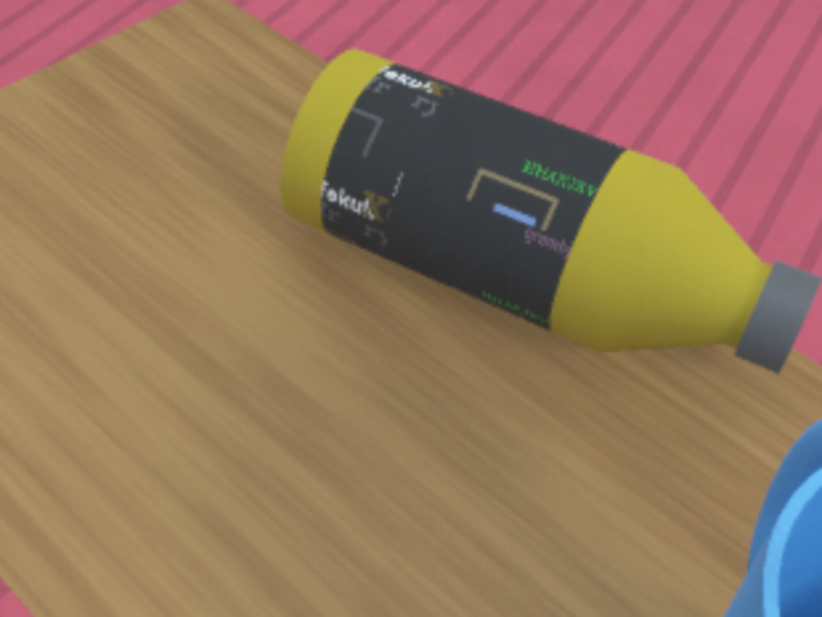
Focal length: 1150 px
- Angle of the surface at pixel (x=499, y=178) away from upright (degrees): 57
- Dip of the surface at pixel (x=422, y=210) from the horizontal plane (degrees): 67
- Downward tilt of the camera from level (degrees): 47
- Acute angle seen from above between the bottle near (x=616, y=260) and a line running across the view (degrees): 28
